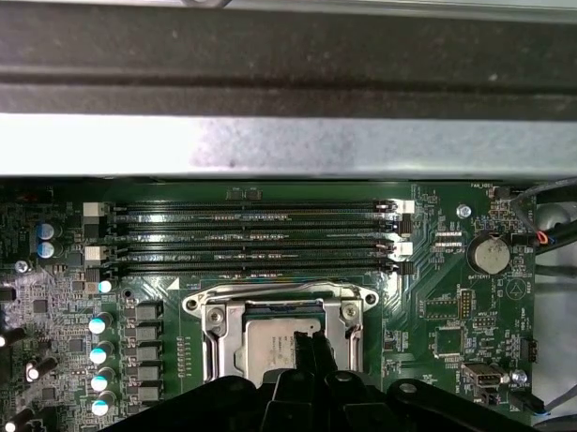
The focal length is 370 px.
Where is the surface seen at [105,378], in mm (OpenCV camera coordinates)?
(-92, 82, 184)

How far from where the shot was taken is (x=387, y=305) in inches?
7.97

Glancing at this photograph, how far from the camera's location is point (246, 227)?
19.4 centimetres

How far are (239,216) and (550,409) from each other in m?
0.186

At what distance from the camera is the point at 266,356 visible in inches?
7.46

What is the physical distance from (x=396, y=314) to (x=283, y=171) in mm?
180

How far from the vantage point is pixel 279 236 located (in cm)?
19.5

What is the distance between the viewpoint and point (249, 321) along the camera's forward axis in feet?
0.622

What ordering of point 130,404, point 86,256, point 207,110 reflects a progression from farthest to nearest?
point 130,404
point 86,256
point 207,110

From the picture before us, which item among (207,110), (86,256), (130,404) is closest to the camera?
(207,110)

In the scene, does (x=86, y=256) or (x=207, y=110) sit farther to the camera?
(x=86, y=256)

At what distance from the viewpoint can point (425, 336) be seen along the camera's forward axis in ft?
0.672

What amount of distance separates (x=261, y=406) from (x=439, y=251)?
0.139 meters

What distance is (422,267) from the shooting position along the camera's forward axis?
20.4cm

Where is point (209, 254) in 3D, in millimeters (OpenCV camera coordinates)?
(-41, 20, 193)

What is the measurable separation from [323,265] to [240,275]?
0.044m

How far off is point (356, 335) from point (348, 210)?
6.6cm

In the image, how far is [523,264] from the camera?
209mm

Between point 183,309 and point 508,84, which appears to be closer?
point 508,84

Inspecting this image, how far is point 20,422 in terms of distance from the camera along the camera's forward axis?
180mm

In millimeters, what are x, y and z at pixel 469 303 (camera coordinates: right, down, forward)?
(102, 49, 206)

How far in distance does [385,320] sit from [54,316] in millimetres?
174

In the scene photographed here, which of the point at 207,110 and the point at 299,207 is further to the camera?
the point at 299,207
